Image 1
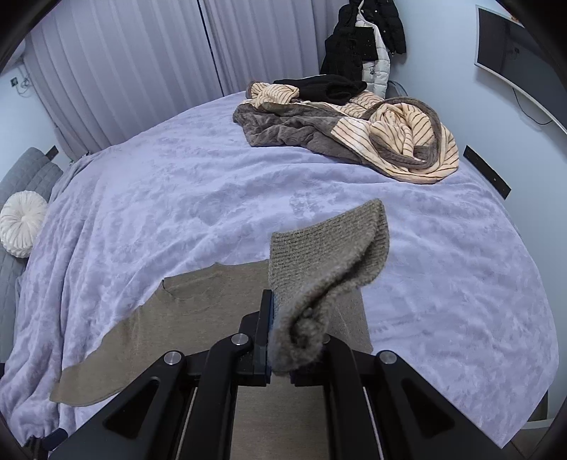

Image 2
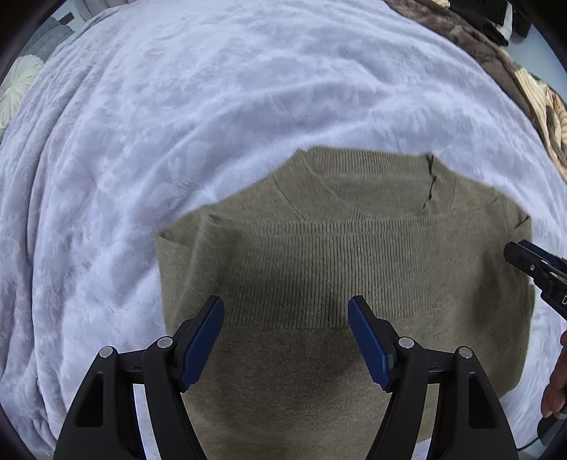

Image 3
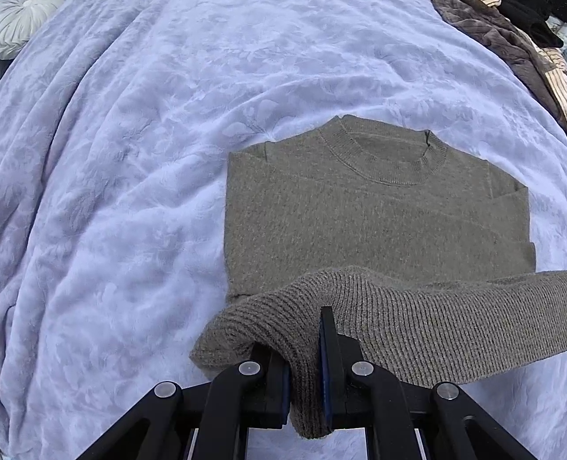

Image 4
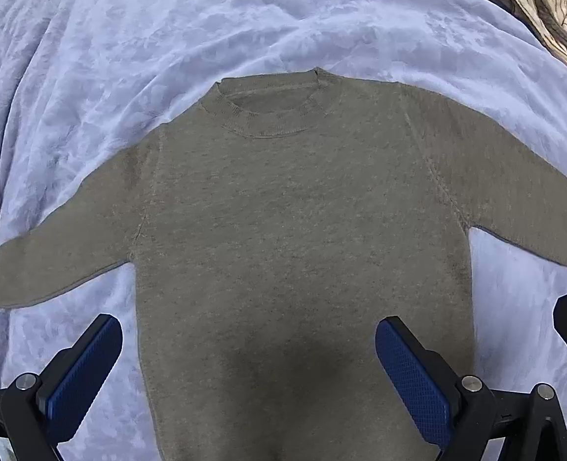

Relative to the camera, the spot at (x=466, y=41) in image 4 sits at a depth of 0.334 m.
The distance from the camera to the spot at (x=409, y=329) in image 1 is 0.308 m.
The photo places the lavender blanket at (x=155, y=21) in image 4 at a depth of 0.416 m.
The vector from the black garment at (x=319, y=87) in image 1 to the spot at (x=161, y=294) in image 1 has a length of 0.882 m.
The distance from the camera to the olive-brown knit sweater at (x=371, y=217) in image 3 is 0.301 m.
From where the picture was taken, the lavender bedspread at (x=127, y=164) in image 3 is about 0.337 m away.
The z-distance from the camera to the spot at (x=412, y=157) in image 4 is 0.331 m.
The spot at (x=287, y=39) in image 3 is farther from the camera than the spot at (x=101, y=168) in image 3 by 0.086 m.
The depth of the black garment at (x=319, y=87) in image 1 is 0.694 m.
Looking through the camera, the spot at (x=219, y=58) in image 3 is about 0.384 m away.
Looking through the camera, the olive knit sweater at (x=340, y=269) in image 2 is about 0.162 m away.
